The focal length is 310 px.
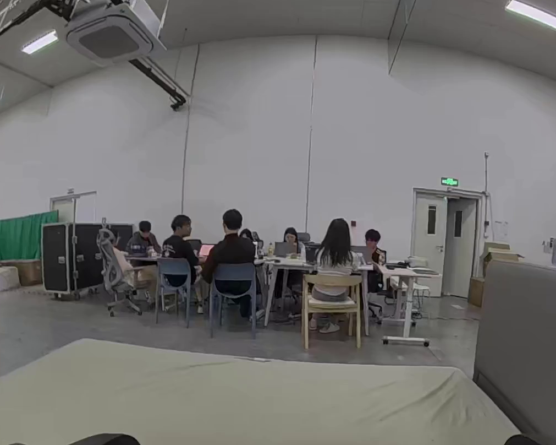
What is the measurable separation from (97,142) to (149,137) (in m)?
1.594

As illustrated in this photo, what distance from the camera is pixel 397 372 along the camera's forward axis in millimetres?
1144

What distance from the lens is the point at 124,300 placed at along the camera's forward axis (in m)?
4.230

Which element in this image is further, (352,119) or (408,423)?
(352,119)

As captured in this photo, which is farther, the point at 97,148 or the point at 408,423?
the point at 97,148

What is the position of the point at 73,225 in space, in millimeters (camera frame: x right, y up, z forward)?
(-3505, 126, 4739)

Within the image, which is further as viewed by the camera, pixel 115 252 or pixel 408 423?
pixel 115 252

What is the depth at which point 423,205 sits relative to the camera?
586.8 centimetres

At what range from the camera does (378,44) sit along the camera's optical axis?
606.6cm

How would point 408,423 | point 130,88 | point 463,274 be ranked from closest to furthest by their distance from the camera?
point 408,423 < point 463,274 < point 130,88

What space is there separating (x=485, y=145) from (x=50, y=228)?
8.495 meters

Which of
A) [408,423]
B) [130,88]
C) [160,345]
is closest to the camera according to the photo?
[408,423]

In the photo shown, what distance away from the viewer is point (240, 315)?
413.1cm

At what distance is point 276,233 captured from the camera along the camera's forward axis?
617.2 centimetres

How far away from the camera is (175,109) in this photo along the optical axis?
6670 millimetres

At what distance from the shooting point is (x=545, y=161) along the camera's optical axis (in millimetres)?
5363

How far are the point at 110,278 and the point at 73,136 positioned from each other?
5.467 meters

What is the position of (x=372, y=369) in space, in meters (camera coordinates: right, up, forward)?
(0.398, -0.623, 1.192)

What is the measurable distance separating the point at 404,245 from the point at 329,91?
11.448 feet

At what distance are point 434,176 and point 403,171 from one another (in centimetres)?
63.7

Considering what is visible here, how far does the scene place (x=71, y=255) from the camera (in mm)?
4666

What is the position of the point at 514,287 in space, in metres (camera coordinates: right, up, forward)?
(0.818, -0.188, 0.863)

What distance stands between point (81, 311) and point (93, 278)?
4.498 ft
